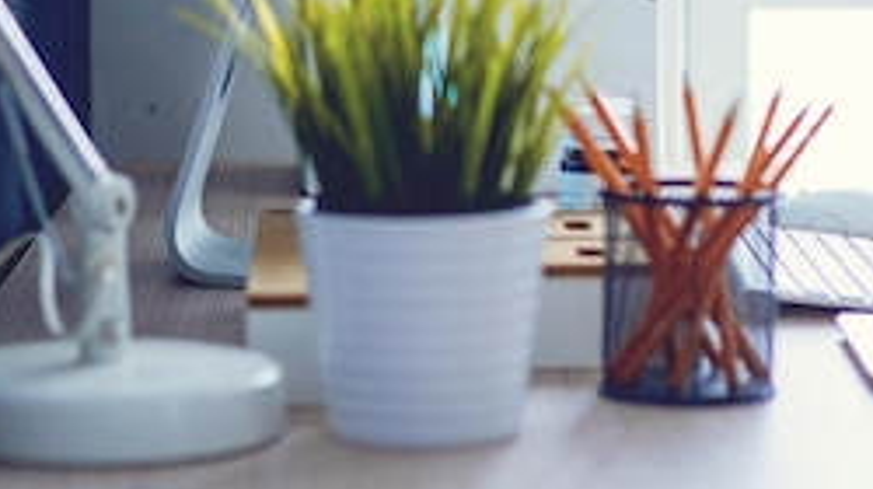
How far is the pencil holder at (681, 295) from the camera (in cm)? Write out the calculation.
Edge pixels: (687, 182), (687, 404)
Physical size ≈ 9.9 cm
Apparent size = 404 − 182 = 222 px
Focal length ≈ 2520 px
Depth = focal length × physical size / apparent size = 2520 × 9.9 / 222 = 112.4 cm
